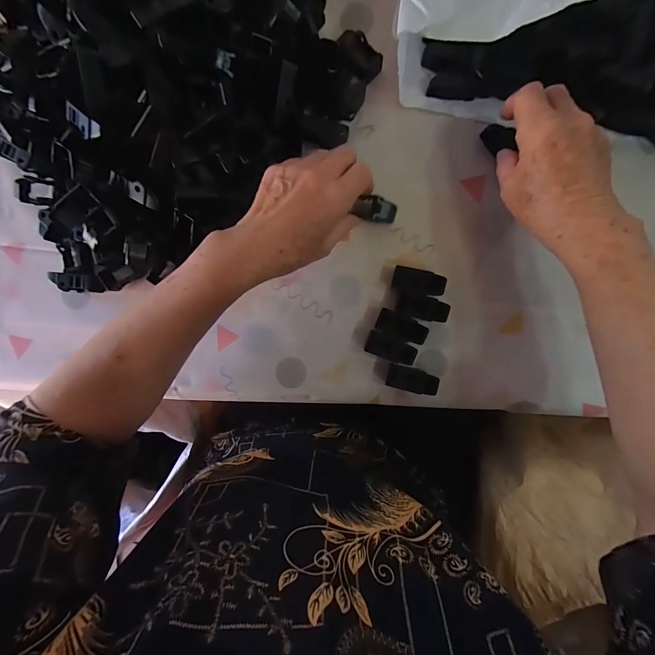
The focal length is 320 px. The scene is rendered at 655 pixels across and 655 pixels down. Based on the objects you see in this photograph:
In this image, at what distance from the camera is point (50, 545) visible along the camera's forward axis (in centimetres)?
17.8

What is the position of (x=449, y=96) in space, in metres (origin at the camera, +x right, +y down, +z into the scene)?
(0.118, -0.223, 0.315)

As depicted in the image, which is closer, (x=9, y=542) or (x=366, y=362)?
(x=9, y=542)

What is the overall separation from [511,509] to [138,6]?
1.917 feet

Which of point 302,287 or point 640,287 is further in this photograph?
point 302,287

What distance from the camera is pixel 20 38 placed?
27.8 centimetres

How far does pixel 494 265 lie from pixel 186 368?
0.34 m

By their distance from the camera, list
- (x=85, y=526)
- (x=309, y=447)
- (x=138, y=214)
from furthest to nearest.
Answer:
1. (x=309, y=447)
2. (x=138, y=214)
3. (x=85, y=526)

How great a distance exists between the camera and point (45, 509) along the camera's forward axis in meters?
0.19

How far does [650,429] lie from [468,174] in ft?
0.84

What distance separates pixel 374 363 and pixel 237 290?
0.522ft

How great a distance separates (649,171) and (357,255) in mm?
289

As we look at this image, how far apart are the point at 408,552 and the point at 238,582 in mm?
132

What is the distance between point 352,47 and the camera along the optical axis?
30.6 cm

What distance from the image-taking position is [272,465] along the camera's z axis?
12.29 inches

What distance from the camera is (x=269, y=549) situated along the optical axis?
0.22 metres

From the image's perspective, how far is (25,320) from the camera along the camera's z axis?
1.189 feet

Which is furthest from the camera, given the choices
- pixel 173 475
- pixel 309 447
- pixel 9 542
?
pixel 173 475

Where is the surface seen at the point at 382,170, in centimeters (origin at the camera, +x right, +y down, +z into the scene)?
(5.6, -16.0, 33.0)

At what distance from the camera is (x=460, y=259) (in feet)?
1.06

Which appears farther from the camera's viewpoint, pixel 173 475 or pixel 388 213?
pixel 173 475

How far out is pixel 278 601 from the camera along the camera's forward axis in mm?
192

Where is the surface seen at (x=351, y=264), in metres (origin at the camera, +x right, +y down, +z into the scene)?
(0.025, -0.065, 0.332)
